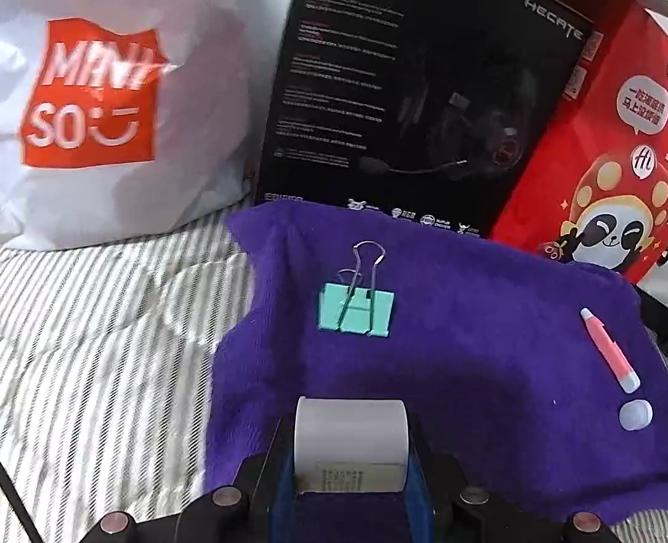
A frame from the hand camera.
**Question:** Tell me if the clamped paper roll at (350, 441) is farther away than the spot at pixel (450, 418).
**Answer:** Nope.

